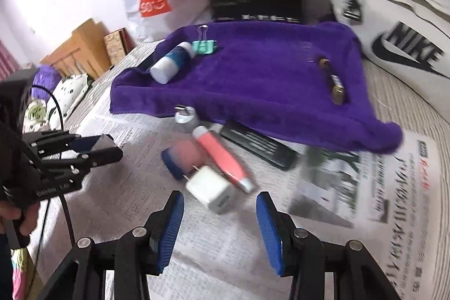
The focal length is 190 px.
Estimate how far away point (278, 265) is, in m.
0.066
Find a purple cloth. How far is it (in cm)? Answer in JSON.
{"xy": [263, 82], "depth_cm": 23.0}
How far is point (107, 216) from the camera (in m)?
0.172
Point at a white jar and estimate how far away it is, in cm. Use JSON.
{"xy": [171, 62], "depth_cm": 26.3}
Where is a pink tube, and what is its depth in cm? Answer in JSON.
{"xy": [222, 158], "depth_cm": 17.5}
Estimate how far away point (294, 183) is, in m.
0.157
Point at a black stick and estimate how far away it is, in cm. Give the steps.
Position in the image: (258, 144)
Opposite edges: (254, 155), (263, 135)
Apparent span = √((263 - 254)² + (155 - 135)²) = 22 px
True span ≈ 2.1 cm
Depth = focal length · true span / apparent span = 190 · 2.1 / 22 = 18.1 cm
